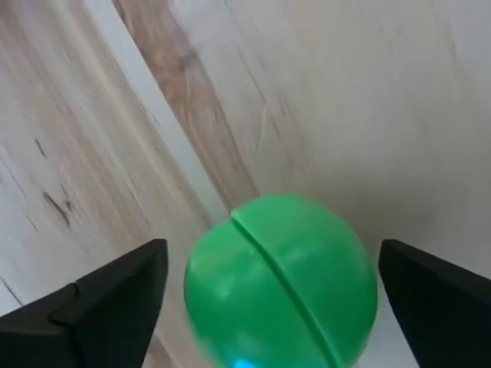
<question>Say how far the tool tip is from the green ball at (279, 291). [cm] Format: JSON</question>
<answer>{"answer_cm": 2.9}</answer>
